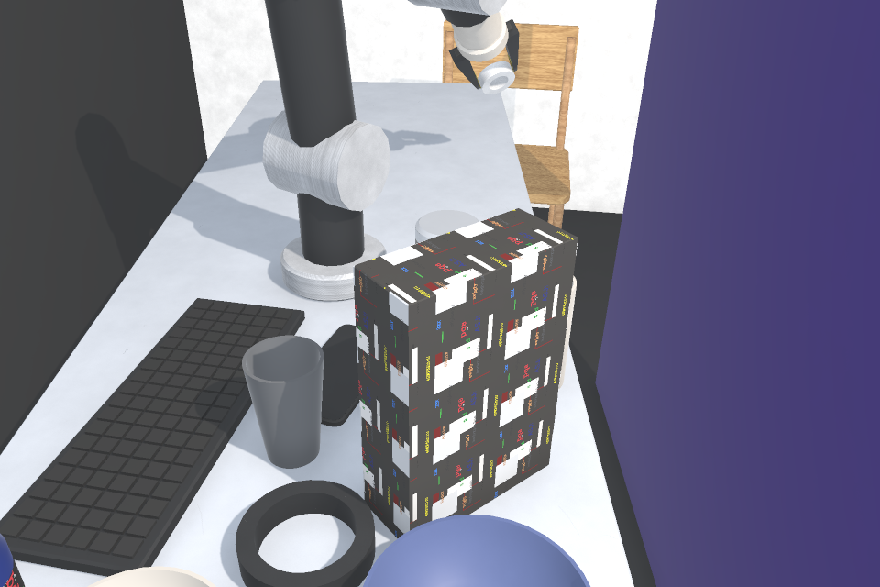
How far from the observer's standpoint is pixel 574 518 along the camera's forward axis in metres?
0.602

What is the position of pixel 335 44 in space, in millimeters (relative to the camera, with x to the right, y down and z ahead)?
(-105, -251, 747)

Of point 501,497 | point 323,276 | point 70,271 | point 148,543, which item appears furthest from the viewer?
point 70,271

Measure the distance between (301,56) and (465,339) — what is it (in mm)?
389

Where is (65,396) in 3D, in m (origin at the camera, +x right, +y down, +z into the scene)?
(-0.365, 0.100, 0.721)

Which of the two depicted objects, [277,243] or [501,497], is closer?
[501,497]

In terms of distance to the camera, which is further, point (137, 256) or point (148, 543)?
point (137, 256)

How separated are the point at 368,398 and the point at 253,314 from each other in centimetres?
32.5

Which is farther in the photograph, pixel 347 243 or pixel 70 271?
pixel 70 271

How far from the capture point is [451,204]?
1118mm

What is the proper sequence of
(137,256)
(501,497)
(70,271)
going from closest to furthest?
(501,497) < (70,271) < (137,256)

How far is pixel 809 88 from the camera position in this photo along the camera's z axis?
3.121 ft

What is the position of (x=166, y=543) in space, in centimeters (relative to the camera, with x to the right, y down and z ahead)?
(-21.2, 19.4, 57.4)

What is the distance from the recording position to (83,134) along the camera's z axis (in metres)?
1.138

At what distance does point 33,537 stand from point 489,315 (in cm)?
38.1

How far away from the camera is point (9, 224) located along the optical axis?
3.080ft

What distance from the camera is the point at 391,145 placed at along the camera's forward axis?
132.8 centimetres

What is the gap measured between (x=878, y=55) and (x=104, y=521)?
88.7cm

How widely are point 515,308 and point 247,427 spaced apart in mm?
306

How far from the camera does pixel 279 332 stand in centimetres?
79.1

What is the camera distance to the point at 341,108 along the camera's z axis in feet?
2.573

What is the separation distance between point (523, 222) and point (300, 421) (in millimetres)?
247

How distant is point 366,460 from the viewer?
58.1 cm
